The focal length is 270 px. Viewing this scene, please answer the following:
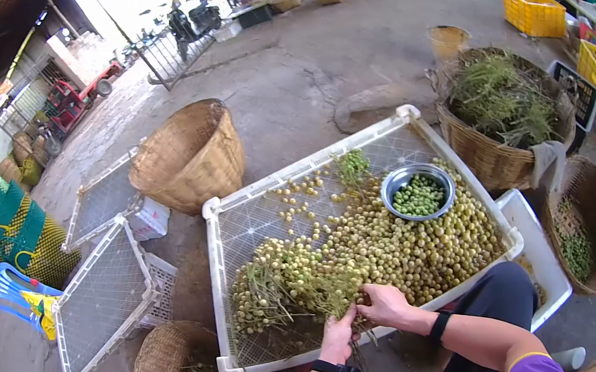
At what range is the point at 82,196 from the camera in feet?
5.219

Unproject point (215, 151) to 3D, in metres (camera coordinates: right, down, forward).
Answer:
(-0.340, -0.145, 1.060)

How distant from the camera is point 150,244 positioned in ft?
4.779

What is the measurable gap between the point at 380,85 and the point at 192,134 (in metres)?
1.192

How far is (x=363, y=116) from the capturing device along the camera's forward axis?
136.7cm

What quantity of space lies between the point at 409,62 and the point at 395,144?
1139 mm

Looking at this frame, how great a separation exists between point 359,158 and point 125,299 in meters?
1.058

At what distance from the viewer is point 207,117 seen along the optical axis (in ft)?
4.760

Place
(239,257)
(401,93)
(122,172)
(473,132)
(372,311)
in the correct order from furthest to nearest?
(122,172), (401,93), (239,257), (473,132), (372,311)

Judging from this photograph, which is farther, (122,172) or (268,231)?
(122,172)

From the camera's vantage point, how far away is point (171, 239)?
1.450 m

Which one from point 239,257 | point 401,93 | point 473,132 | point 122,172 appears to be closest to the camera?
point 473,132

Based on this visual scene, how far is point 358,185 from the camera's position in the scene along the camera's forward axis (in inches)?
30.74

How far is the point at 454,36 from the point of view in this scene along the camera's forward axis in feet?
3.974

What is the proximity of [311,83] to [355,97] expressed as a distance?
19.28 inches

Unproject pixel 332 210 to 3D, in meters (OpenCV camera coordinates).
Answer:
(0.103, 0.074, 0.782)

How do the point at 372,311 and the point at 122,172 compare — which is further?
the point at 122,172

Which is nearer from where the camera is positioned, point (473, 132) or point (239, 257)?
point (473, 132)

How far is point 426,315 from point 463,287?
5.98 inches

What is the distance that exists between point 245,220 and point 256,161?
27.04 inches

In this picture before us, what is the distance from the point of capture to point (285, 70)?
2.120 m

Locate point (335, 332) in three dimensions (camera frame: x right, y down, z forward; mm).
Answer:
(74, 263, 424)

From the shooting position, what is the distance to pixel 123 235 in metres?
1.104
